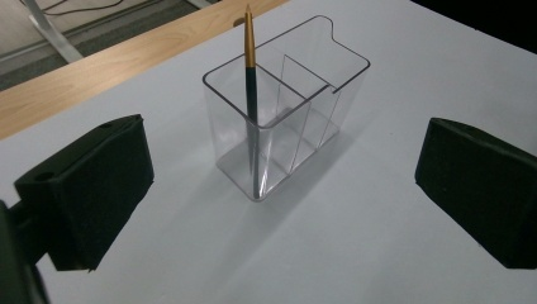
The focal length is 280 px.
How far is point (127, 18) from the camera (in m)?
1.48
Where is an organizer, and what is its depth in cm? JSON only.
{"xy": [310, 72], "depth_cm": 22.1}
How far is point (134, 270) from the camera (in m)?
0.20
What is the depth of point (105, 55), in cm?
36.9
